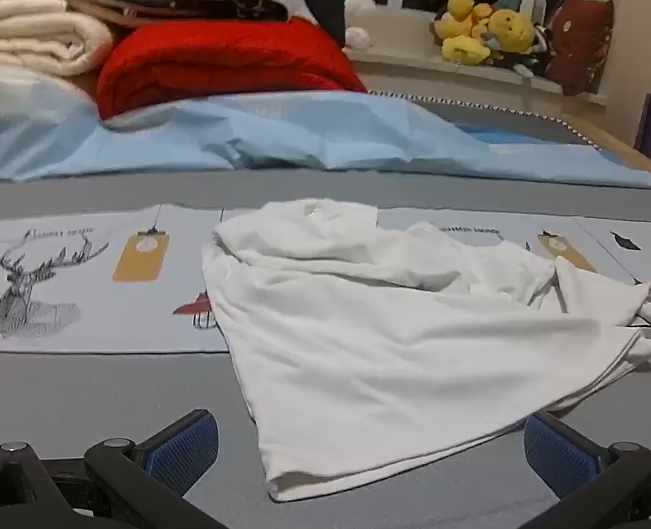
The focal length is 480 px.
Straight-line distance, the point at 306,23 to the point at 422,493? [millimetres]
Answer:
1026 mm
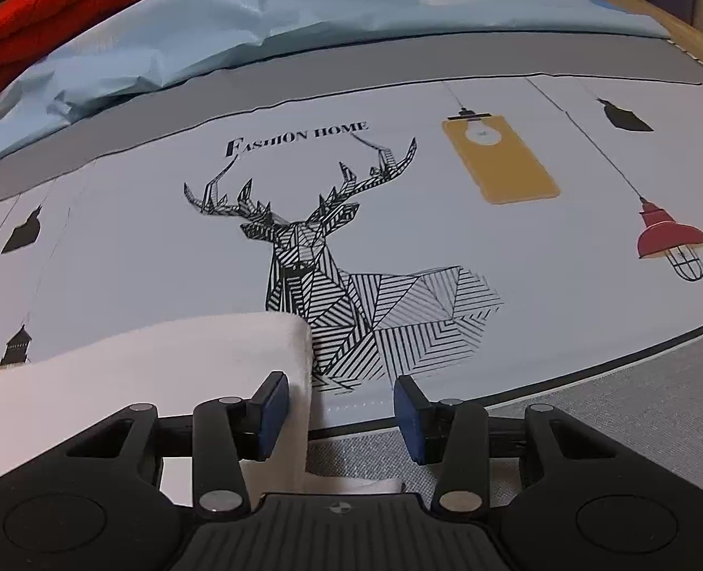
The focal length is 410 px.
Straight-line distance, the point at 271,53 to the point at 109,349? [millimetres]
Answer:
444 mm
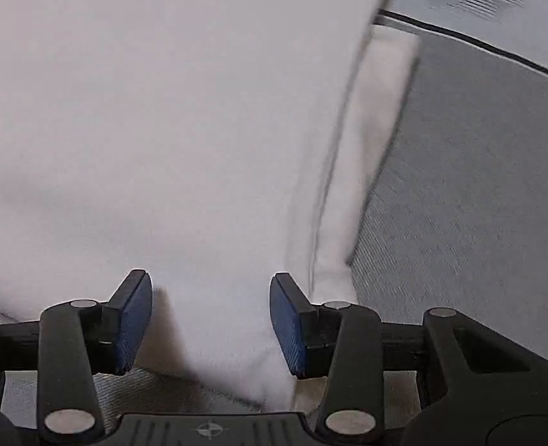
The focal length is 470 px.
Straight-line distance, the point at 24,277 to the point at 119,346? [millimetres]
Answer:
118 mm
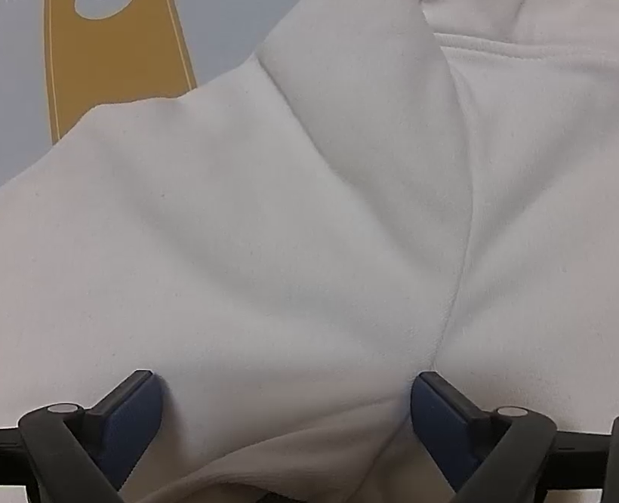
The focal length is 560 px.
Straight-line distance, the point at 357,390 to the point at 198,289? [millimetres]
Answer:
52 mm
